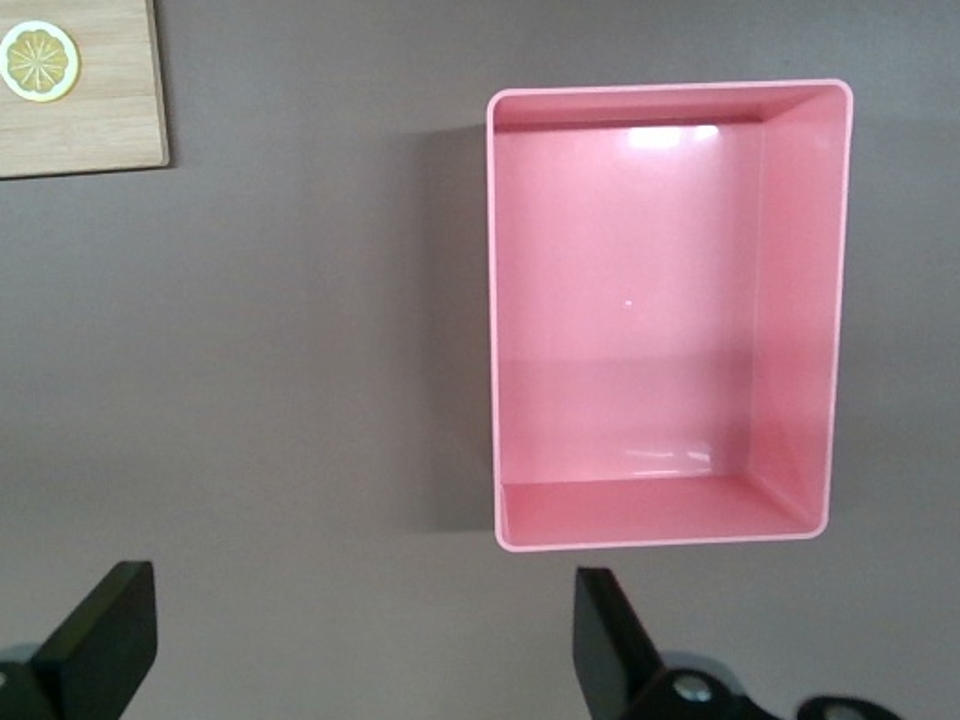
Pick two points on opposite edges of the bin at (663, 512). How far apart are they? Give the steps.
Physical size ≈ 25.4 cm
Edges: (491, 320), (840, 311)
Size in the image = √((840 - 491)² + (320 - 311)²) = 349 px
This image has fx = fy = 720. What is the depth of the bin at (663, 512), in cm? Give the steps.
Depth = focal length · physical size / size in the image = 720 · 25.4 / 349 = 52.4 cm
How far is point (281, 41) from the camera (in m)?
0.55
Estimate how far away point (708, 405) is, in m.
0.60
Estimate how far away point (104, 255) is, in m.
0.57
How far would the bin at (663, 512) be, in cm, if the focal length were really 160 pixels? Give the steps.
Depth = focal length · physical size / size in the image = 160 · 25.4 / 349 = 11.6 cm
